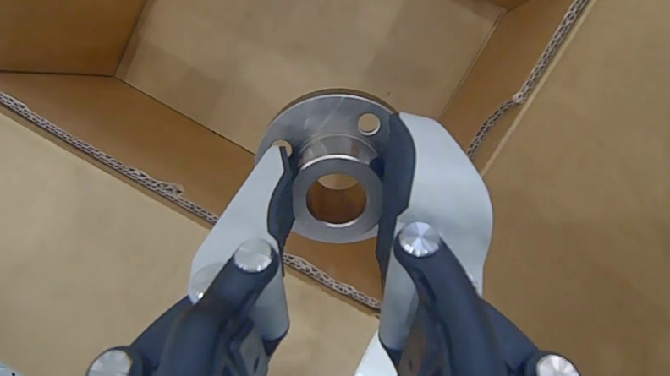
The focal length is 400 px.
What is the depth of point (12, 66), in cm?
26.5
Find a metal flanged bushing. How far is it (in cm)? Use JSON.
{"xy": [336, 136], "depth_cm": 12.8}
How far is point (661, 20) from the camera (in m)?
0.163
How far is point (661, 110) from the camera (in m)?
0.152
